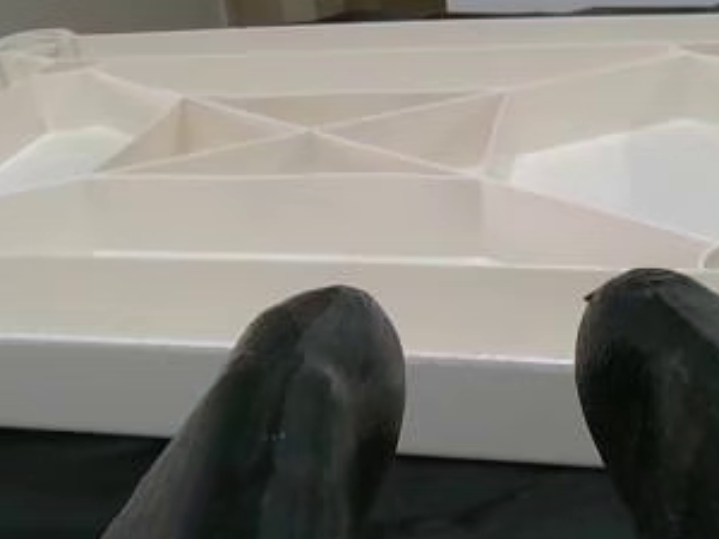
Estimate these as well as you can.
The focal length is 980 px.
Looking through the camera, point 667,425 is about 7.6 cm away.
Measured point to point, point 657,370 and point 63,425 are 20.4 cm apart.
Measured from the camera, the closer of point 63,425 and point 425,125 is point 63,425.
Ranking point 5,135 and point 657,370 by depth, the farther comes out as point 5,135.
Point 382,413 has a depth from the camera of 9.0 cm.
Point 554,180 sits 38.0 cm from the camera.
The actual distance between point 382,413 and point 5,135 is close to 43.5 cm.
